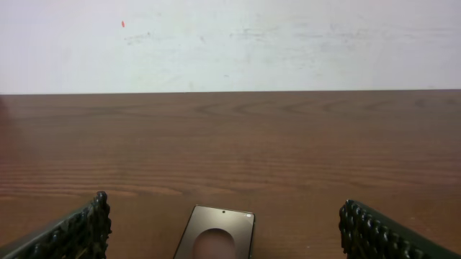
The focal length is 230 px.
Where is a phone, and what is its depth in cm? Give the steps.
Location: (217, 238)
Edge pixels: (185, 231), (252, 239)
Size in pixels = √((252 − 185)² + (239 − 231)²) = 67 px
True size ≈ 7.4 cm
Depth = focal length × true size ÷ size in pixels = 230 × 7.4 ÷ 67 = 25.4 cm
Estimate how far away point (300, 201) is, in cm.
30.8
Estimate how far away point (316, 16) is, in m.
0.541
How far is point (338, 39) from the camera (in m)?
0.572
